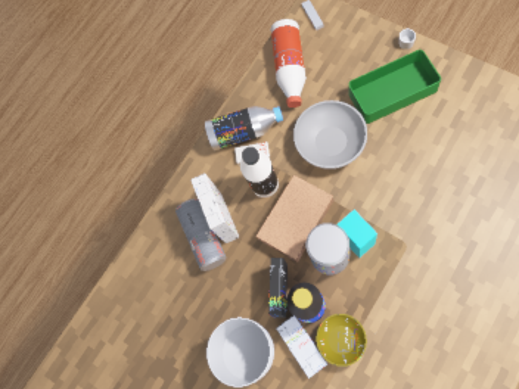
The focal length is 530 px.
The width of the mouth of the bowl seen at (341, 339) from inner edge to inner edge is 0.082 m.
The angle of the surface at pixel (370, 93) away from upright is 89°.
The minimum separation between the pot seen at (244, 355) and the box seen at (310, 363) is 0.017 m.
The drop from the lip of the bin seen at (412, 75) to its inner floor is 0.043 m.
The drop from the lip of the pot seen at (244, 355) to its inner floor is 0.083 m.
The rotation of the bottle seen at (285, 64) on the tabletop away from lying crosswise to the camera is 85°.
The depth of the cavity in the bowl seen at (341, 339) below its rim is 0.022 m.
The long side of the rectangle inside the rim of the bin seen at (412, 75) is 0.164 m.
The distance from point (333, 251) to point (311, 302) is 0.094 m.
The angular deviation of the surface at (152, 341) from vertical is 89°.
